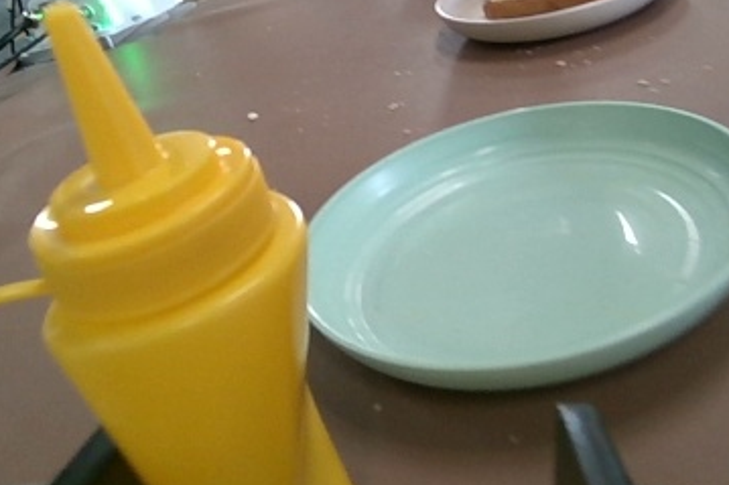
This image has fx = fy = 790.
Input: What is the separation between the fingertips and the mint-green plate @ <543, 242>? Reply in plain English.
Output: The mint-green plate @ <543, 242> is located 19.1cm from the end effector's fingertips.
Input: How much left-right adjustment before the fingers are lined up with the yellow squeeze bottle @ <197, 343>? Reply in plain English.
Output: Relative to the jaws, the side-to-side position of the yellow squeeze bottle @ <197, 343> is 2.0cm left.
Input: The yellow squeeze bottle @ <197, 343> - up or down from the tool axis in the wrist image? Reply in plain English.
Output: As shown by the wrist cam, the gripper reaches the yellow squeeze bottle @ <197, 343> in aim by moving up.
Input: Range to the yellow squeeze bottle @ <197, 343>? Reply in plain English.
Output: The photo places the yellow squeeze bottle @ <197, 343> at a depth of 10.8cm.
